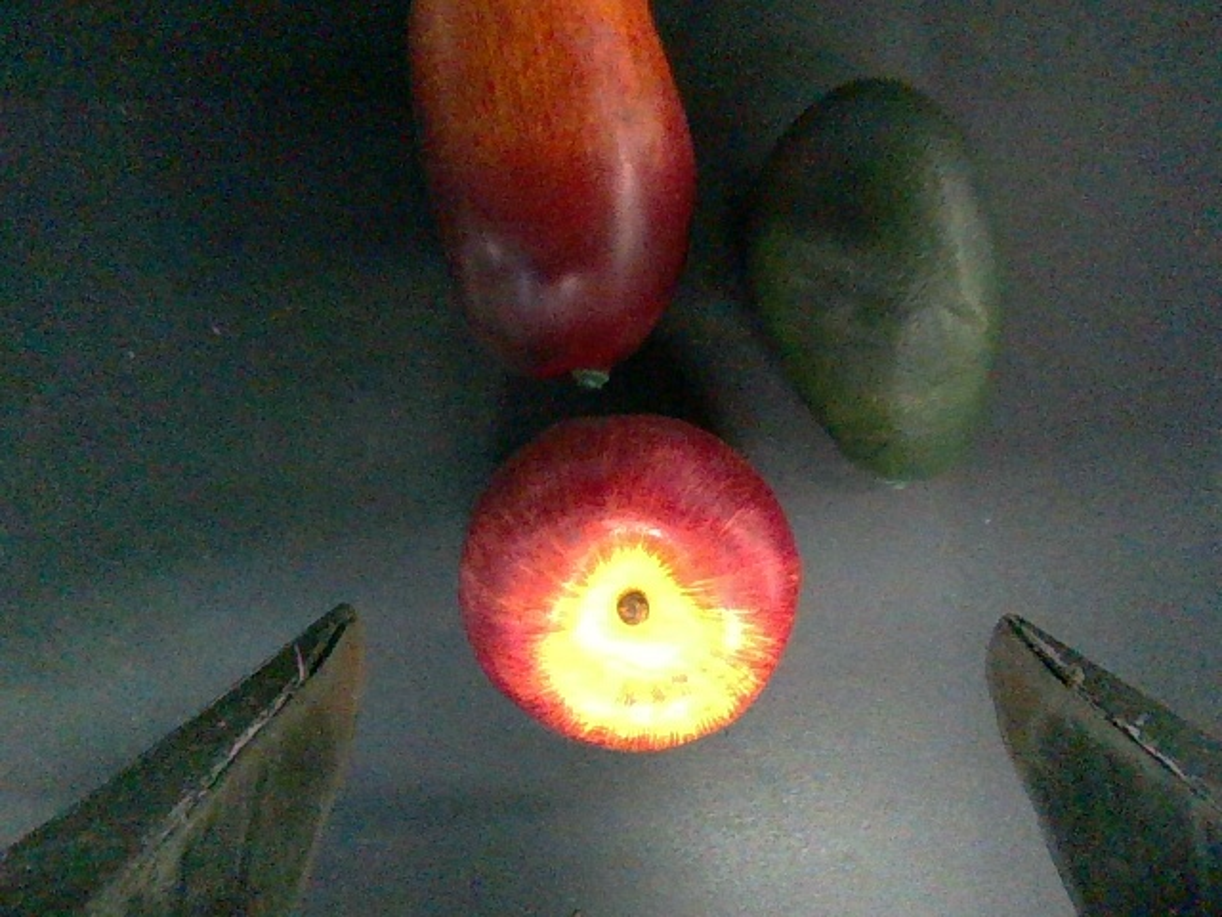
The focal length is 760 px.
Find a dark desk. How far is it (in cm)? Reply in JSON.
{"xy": [172, 383], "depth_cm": 21.2}
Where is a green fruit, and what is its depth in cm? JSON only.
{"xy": [879, 268], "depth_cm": 16.3}
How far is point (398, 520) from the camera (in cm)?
21.7
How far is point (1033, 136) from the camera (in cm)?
20.5
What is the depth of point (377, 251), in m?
0.209
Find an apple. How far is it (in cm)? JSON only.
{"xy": [631, 602], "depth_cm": 15.1}
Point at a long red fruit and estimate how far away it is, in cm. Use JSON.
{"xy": [554, 172], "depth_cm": 15.8}
